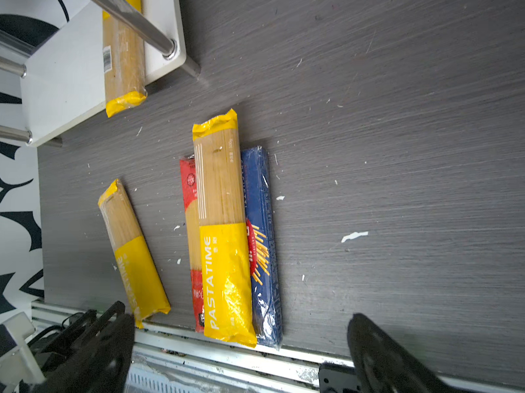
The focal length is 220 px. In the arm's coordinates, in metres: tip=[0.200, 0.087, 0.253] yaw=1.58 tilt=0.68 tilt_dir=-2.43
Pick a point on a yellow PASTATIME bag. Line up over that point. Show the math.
Yellow PASTATIME bag: at (223, 239)
Where the gripper would land: (328, 242)
Offset right in the image ≈ -0.137 m
Offset up in the image ≈ 0.002 m
Image right, in the arm's axes = (cos(yaw), sin(yaw)) = (cos(1.58), sin(1.58)) = (-0.009, 1.000)
Image up, in the arm's axes = (-sin(yaw), cos(yaw)) = (-1.000, -0.009)
Move = offset right × image right + offset up × image up = -0.137 × (-0.009, 1.000) + 0.002 × (-1.000, -0.009) = (-0.001, -0.137) m
New position = tip + move = (0.200, 0.087) + (-0.001, -0.137) = (0.199, -0.050) m
Distance to move = √((-0.001)² + (-0.137)²) = 0.137 m
Already lined up (within 0.02 m)? 0.137 ≥ 0.02, so no
